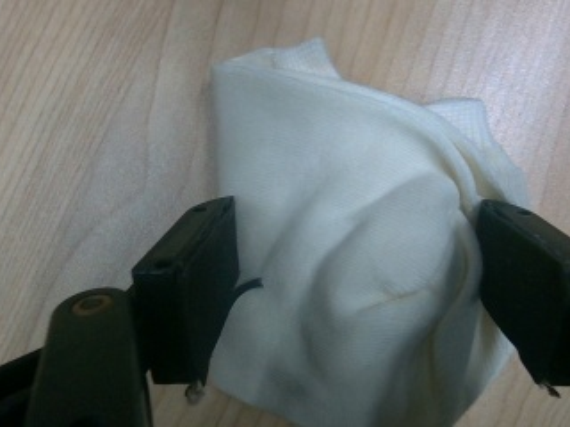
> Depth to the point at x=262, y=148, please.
About 9.4 cm
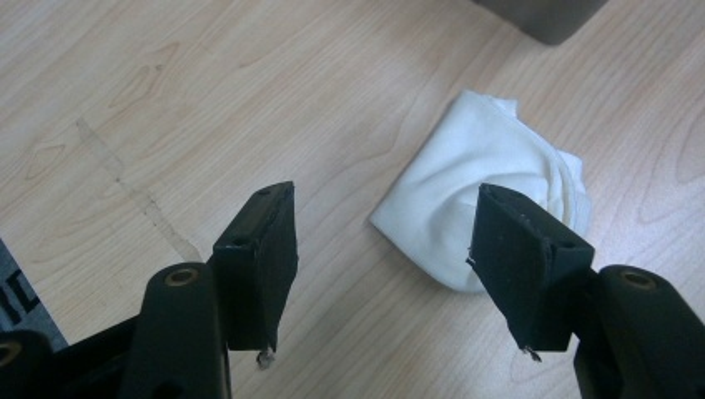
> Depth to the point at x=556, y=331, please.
About 7.5 cm
